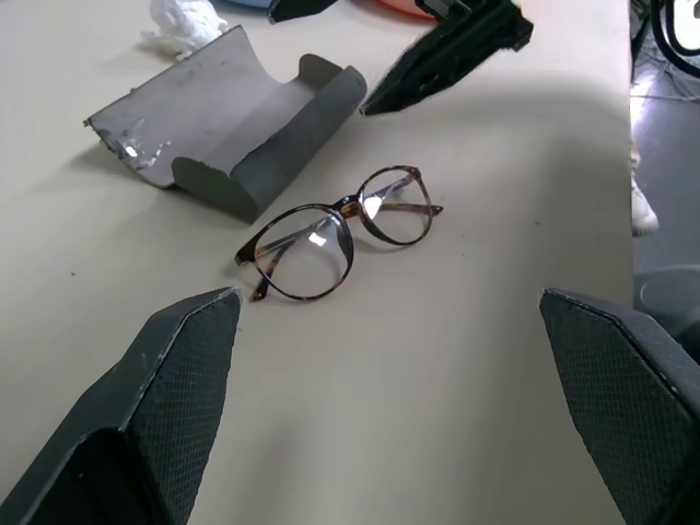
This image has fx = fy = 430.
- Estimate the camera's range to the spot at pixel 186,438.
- 7cm
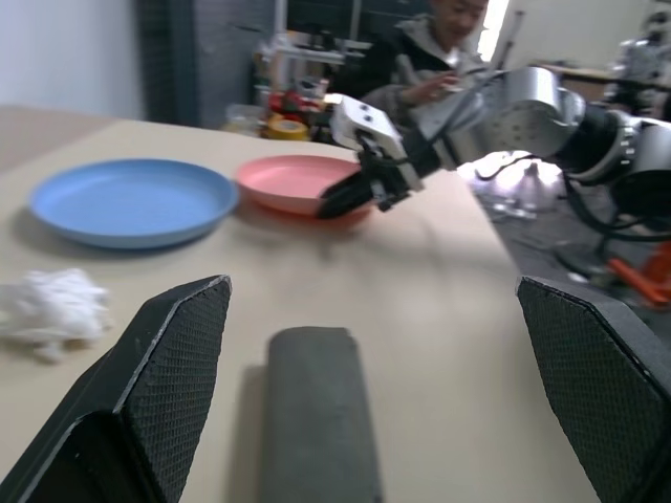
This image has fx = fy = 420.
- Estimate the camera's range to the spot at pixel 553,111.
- 35cm
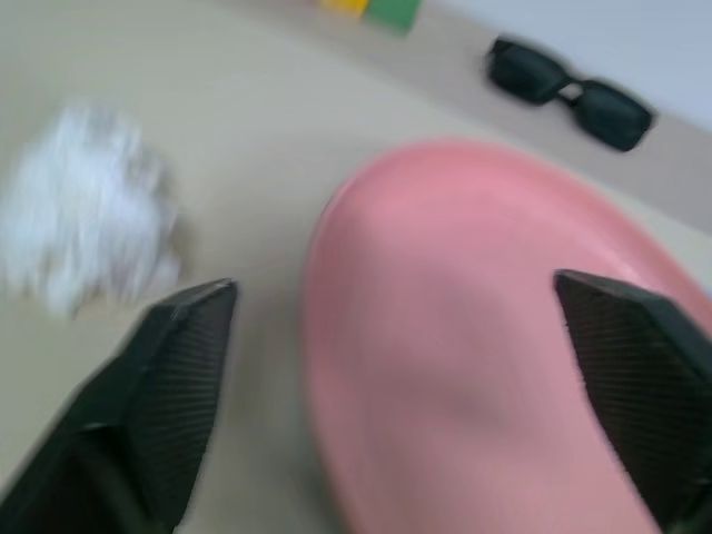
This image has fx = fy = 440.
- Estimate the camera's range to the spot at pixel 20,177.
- 14cm
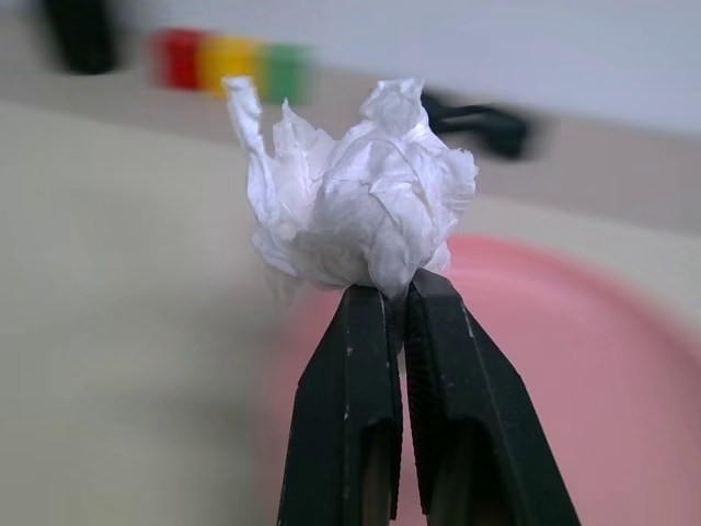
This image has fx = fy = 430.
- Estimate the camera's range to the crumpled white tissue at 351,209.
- 8cm
